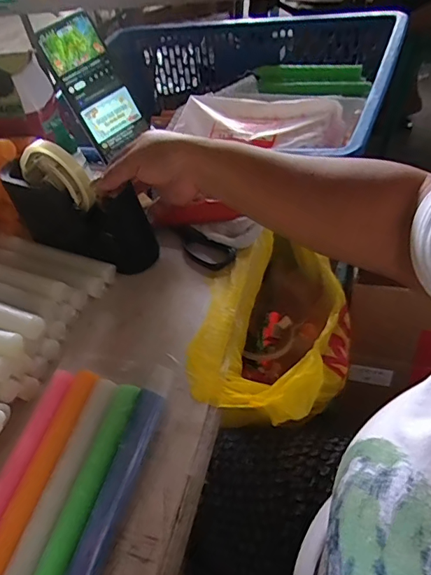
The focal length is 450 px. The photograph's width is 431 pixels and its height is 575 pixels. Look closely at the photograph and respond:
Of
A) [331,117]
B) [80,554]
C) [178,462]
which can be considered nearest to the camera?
[80,554]

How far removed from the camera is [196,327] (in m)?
0.462

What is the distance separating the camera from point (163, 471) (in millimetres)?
371

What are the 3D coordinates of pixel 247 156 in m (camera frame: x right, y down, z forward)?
(0.028, -0.117, 0.415)

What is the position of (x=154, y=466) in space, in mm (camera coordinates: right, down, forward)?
(-52, 152, 375)

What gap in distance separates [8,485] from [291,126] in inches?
24.34

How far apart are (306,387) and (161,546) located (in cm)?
21.2

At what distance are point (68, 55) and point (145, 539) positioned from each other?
50.3 centimetres

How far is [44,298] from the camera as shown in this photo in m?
0.477

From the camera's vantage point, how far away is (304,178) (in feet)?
1.310

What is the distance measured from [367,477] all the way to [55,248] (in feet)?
1.456

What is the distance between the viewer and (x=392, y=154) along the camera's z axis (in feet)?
6.965

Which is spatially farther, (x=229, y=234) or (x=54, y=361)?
(x=229, y=234)

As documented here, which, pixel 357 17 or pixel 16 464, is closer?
pixel 16 464

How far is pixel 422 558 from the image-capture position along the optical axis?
206 mm

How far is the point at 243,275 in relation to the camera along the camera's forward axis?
50.1 cm

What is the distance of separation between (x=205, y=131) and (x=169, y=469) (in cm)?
58.5

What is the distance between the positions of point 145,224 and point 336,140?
36.2 cm

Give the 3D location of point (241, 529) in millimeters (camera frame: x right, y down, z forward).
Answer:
(28, 264, 484)

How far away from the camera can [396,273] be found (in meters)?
0.417

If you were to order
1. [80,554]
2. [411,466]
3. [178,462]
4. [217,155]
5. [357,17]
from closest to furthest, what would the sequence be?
[411,466], [80,554], [178,462], [217,155], [357,17]

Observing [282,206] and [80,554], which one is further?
[282,206]

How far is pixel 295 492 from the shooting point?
1.505 feet
